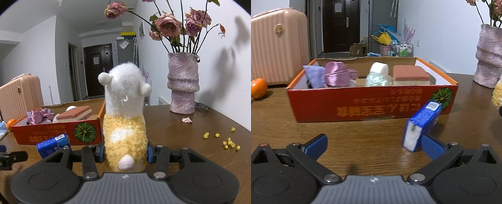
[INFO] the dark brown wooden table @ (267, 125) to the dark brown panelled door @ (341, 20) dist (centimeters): 461.6
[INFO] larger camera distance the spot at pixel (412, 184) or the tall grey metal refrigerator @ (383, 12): tall grey metal refrigerator @ (383, 12)
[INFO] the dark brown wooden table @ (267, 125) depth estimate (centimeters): 23.8
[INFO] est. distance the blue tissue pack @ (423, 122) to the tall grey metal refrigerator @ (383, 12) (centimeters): 290.2
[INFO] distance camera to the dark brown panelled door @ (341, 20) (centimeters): 397.7
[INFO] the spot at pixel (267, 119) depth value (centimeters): 25.4
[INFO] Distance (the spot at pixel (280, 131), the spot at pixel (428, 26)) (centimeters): 162.5
